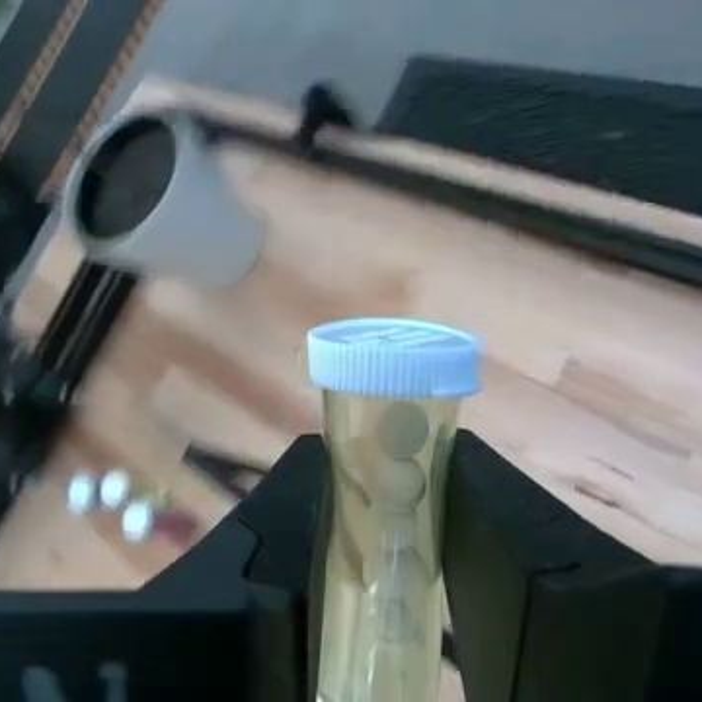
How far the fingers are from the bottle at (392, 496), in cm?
From the end effector fingertips to the bottle at (392, 496) it is 1.7 cm.
